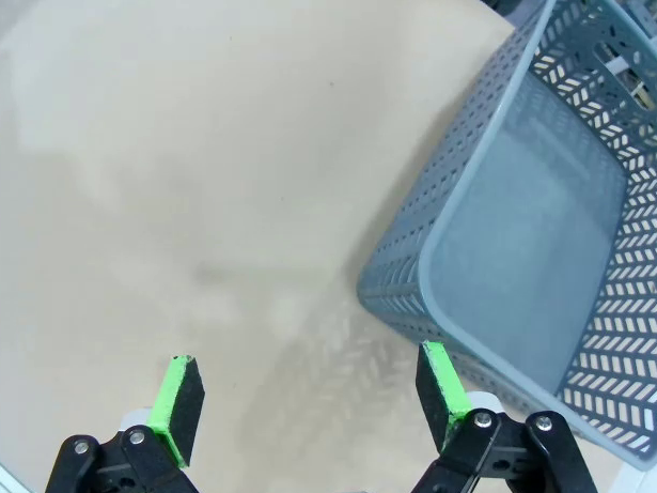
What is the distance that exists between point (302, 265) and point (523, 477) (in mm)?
189

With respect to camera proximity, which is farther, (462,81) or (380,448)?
(462,81)

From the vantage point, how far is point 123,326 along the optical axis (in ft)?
0.73

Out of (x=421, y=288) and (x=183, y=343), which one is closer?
(x=421, y=288)

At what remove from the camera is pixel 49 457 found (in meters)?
0.20

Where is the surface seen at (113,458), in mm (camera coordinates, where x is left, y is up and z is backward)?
(56, -54, -79)

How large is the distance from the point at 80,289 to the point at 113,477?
0.18m

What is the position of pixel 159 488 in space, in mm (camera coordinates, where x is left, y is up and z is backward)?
(37, -52, -68)

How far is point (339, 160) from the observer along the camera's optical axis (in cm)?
26.6

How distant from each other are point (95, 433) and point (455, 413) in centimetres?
23.6

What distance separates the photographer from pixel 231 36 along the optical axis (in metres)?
0.27

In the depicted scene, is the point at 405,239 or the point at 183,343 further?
the point at 183,343

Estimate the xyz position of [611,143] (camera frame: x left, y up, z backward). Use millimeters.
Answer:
(-295, 109, -319)

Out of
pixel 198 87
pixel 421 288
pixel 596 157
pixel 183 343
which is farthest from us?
pixel 596 157

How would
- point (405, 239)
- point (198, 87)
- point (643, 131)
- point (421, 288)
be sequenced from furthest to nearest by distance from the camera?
point (643, 131) > point (198, 87) > point (405, 239) > point (421, 288)

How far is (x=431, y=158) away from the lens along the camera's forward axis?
0.28m

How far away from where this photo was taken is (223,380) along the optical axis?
0.757 feet

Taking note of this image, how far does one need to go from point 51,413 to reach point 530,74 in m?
0.49

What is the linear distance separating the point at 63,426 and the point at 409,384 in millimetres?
246

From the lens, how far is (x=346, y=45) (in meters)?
0.28

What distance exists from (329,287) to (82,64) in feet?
0.85

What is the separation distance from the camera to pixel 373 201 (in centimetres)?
26.7

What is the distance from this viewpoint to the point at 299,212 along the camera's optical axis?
25.6 centimetres
